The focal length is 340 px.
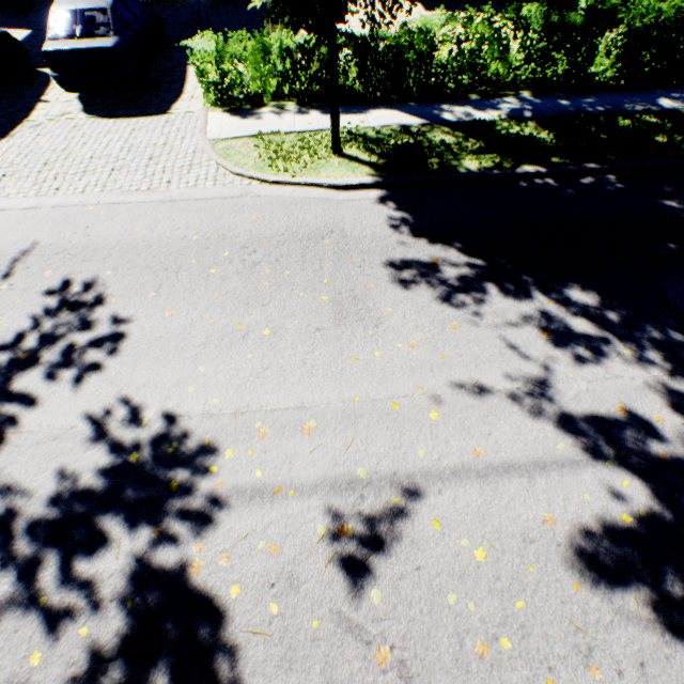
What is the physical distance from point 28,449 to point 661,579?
21.6 ft

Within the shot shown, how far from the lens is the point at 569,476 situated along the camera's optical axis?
11.9ft

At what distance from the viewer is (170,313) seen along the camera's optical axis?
490 centimetres

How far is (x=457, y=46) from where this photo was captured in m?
7.74

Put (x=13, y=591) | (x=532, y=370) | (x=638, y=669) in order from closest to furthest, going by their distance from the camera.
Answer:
(x=638, y=669) → (x=13, y=591) → (x=532, y=370)

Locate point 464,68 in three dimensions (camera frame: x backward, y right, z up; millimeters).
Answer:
(-8031, 2874, 6412)

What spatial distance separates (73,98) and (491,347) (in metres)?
11.9

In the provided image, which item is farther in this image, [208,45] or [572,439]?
[208,45]

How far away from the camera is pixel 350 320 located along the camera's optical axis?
190 inches

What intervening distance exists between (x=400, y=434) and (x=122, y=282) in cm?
470

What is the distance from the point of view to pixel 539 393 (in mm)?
4168

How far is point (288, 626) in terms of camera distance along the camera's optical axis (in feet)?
9.85

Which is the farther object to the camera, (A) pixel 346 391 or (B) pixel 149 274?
(B) pixel 149 274

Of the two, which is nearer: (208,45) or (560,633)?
(560,633)

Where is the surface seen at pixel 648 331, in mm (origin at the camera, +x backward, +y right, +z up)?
(-4652, 4165, 138)

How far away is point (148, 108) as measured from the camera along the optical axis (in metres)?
8.56

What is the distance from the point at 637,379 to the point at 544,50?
809cm

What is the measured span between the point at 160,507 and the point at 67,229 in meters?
5.28

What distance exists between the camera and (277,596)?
10.2 feet

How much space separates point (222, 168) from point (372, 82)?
4306 mm

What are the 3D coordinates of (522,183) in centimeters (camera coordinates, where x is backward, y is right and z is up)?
(-663, 349, 308)

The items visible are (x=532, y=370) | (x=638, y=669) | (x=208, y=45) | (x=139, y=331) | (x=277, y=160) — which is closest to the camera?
(x=638, y=669)

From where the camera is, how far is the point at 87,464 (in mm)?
3777
